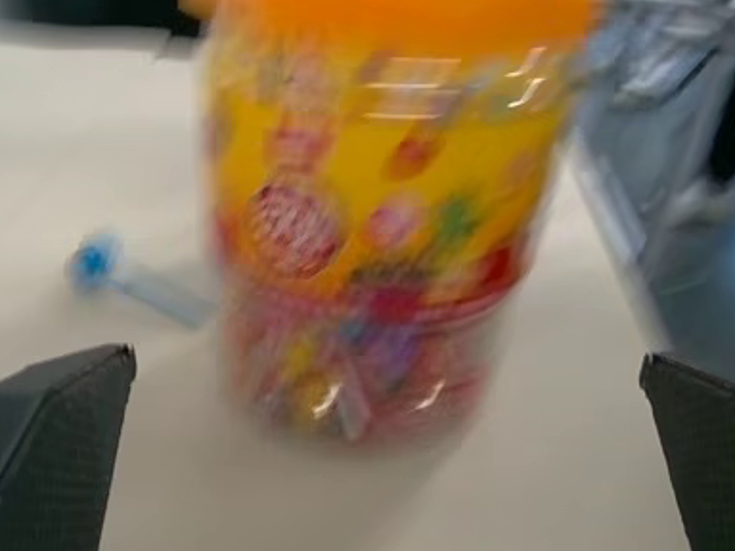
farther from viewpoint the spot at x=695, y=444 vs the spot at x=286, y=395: the spot at x=286, y=395
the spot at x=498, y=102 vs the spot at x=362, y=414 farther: the spot at x=362, y=414
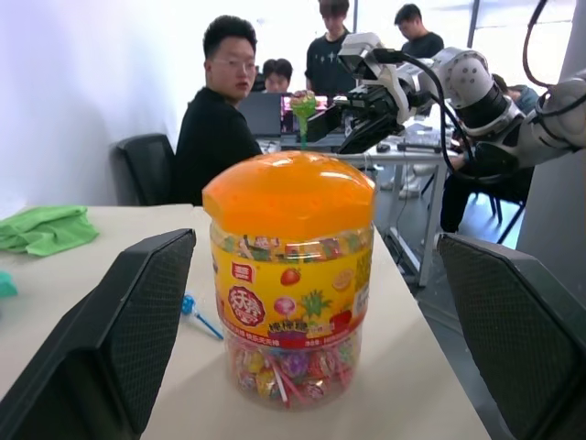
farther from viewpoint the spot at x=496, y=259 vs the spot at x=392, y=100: the spot at x=392, y=100
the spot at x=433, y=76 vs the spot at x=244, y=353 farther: the spot at x=433, y=76
